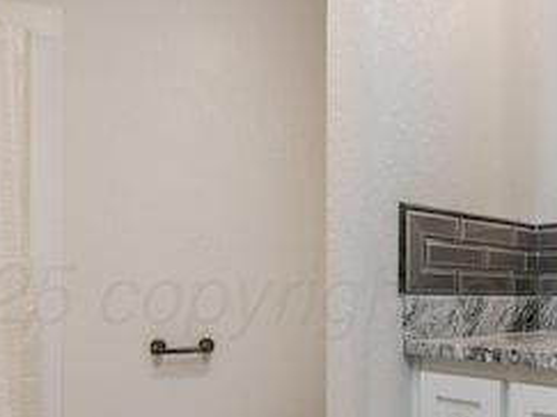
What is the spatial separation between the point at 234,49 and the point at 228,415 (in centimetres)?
141

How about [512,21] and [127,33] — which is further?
[127,33]

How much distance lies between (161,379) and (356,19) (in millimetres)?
1546

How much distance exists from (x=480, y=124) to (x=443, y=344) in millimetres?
641

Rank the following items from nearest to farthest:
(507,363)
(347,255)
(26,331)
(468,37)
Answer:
(507,363) < (347,255) < (468,37) < (26,331)

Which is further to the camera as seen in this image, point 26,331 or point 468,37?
point 26,331

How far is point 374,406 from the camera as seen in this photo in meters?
1.21

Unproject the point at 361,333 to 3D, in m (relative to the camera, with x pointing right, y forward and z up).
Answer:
(0.18, 1.23, -0.27)

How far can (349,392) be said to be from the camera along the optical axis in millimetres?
1233

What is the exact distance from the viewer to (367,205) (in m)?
1.27

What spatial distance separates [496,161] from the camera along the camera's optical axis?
5.15 feet

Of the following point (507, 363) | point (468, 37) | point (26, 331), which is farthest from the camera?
point (26, 331)

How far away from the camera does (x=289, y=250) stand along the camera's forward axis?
7.94ft

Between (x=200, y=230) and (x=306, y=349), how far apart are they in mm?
609

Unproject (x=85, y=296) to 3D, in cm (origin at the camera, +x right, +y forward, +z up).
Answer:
(-65, 234, -34)

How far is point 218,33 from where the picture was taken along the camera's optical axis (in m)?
2.52

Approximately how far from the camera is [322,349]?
2.38 m

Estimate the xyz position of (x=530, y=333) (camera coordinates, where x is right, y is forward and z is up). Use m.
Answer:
(0.70, 1.53, -0.35)

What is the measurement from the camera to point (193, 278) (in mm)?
2374

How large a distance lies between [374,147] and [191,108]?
4.25ft

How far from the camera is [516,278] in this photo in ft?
5.19

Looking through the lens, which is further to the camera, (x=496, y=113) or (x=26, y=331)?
(x=26, y=331)

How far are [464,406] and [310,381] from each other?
4.14 ft
